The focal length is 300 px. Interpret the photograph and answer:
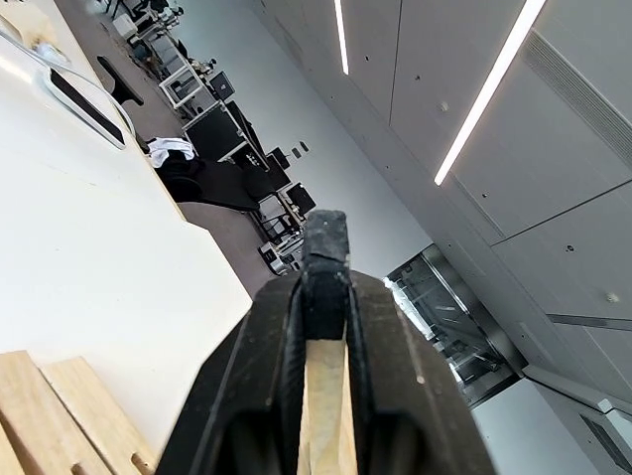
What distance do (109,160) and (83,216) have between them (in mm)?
209

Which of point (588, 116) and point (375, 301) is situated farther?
point (588, 116)

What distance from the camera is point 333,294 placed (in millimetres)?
80

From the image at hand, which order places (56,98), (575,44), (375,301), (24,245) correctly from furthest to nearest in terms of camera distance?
(575,44), (56,98), (24,245), (375,301)

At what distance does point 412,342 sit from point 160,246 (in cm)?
53.8

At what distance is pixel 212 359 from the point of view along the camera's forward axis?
0.204ft

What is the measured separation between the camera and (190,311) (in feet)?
1.53

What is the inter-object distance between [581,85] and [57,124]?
2.30 m

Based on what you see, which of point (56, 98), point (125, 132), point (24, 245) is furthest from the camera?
point (125, 132)

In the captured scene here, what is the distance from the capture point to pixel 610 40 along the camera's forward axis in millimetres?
1427

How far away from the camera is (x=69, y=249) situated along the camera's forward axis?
34.1cm

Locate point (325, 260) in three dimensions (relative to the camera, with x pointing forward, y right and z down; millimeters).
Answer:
(80, 3, 6)

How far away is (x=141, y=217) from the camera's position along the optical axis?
1.730 ft

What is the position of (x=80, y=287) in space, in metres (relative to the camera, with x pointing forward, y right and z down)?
(0.320, -0.248, 0.053)

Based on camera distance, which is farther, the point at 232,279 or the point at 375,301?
the point at 232,279

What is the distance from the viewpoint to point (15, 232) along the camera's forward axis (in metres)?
0.29

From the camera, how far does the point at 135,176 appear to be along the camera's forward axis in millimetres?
615

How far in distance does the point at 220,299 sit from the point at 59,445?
0.40m

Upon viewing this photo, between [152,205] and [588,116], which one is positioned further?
[588,116]

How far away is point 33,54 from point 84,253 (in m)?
0.46

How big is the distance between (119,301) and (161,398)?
4.88 inches

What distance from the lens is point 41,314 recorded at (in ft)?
0.86

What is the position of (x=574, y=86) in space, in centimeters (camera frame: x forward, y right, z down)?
(170.4, 144.8, -83.9)
